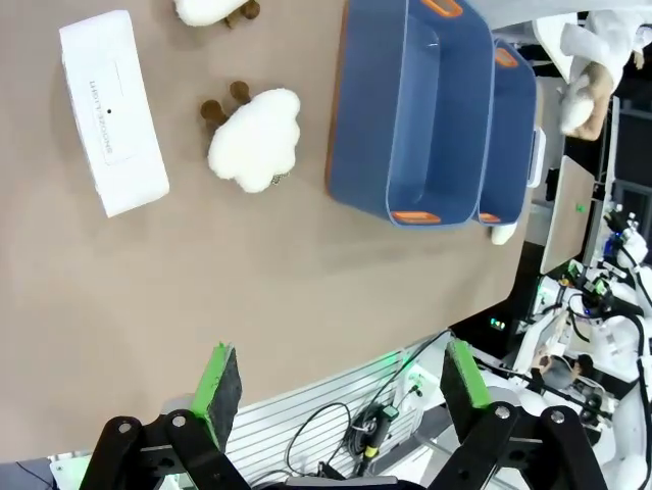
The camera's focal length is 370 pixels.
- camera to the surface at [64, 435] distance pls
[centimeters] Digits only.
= 26.1
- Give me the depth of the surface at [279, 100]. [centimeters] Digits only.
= 31.0
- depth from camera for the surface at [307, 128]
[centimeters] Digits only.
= 37.3
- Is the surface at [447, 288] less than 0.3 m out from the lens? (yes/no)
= No.
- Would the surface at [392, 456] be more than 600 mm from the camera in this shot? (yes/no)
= Yes.
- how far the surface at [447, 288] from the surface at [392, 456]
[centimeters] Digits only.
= 72.5
